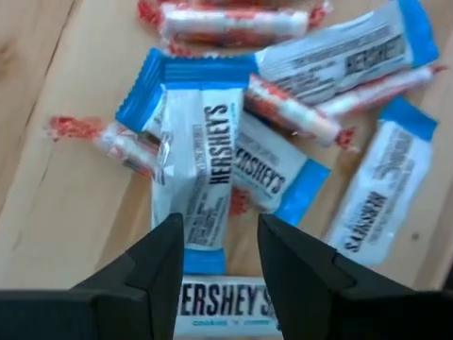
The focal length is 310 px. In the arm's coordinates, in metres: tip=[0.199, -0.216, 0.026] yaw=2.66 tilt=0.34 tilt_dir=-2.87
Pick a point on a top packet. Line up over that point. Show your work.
Top packet: pixel (196, 161)
Where the gripper would land: (212, 217)
Gap right in the picture ~ -0.008 m
Gap up in the picture ~ 0.023 m
Picture right, in the arm's axes = (cos(yaw), sin(yaw)) = (cos(2.66), sin(2.66)) = (-0.886, 0.463)
Picture up, in the arm's axes = (-sin(yaw), cos(yaw)) = (-0.463, -0.886)
Move = gap right * picture right + gap up * picture up = -0.008 * (-0.886, 0.463) + 0.023 * (-0.463, -0.886) = (-0.004, -0.024) m
Goal = tip + move = (0.199, -0.216) + (-0.004, -0.024) = (0.195, -0.240) m
Length of the move = sqrt((-0.004)**2 + (-0.024)**2) = 0.024 m
Lined up before the move (within 0.02 m)? 0.024 >= 0.02, so no
